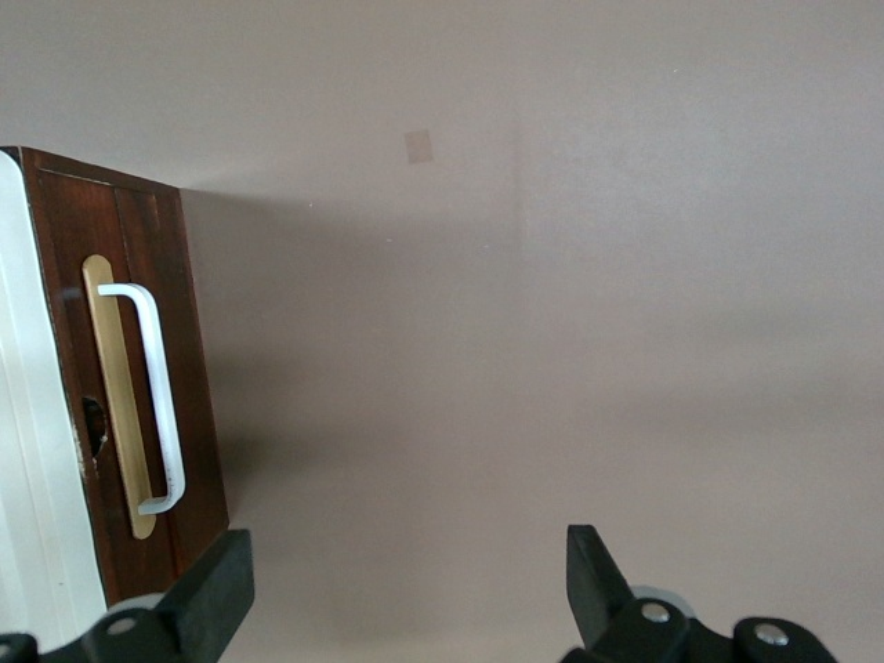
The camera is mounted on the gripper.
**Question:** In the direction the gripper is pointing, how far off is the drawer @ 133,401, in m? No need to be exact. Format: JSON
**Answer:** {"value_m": 0.22}

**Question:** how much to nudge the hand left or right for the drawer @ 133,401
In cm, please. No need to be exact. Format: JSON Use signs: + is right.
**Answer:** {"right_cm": -21}

